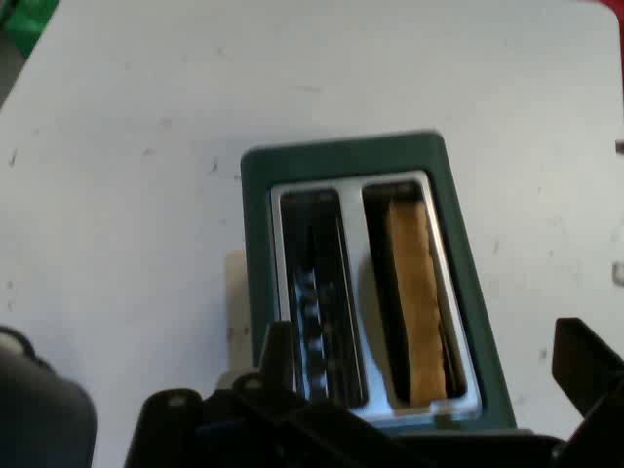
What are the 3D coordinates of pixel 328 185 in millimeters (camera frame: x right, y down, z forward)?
(9, -28, 345)

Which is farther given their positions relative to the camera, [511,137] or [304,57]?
[304,57]

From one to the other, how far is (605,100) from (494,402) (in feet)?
1.331

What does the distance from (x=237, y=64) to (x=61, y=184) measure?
21.2cm

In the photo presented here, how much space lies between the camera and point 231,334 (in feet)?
1.582

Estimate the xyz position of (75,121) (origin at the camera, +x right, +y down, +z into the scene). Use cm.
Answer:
(-23.5, -11.1, 59.1)

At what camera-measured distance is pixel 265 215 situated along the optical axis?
34.2 centimetres

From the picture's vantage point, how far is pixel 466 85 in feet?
1.939

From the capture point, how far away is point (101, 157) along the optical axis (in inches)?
22.42

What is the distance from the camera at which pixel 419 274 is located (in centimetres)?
30.9

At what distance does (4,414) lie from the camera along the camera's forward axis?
32.8 cm

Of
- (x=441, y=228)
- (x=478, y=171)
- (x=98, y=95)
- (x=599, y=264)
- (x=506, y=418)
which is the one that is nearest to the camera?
(x=506, y=418)

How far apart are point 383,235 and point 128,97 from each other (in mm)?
379

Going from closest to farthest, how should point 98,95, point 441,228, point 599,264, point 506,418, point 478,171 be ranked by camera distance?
point 506,418
point 441,228
point 599,264
point 478,171
point 98,95

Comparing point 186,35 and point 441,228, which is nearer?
point 441,228

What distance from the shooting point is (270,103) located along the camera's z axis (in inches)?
23.28

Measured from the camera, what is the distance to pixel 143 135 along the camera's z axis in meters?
0.580

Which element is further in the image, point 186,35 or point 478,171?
point 186,35

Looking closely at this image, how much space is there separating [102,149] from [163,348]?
0.214 metres

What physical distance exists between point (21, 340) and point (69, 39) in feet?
1.119

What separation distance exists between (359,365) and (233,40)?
1.460ft

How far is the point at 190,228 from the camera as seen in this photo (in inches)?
20.84

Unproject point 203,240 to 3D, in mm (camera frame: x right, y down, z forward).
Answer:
(-97, 6, 523)
